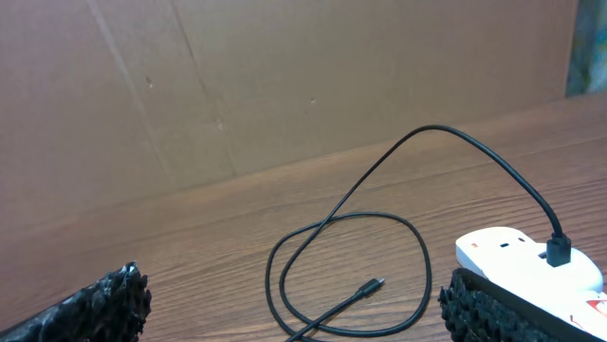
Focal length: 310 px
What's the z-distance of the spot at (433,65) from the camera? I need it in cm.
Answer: about 56.5 cm
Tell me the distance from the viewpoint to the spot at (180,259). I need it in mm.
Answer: about 443 mm
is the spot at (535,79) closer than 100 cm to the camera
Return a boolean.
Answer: true
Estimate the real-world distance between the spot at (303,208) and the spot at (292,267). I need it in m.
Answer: about 0.122 m
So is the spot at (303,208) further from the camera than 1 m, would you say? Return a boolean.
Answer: false
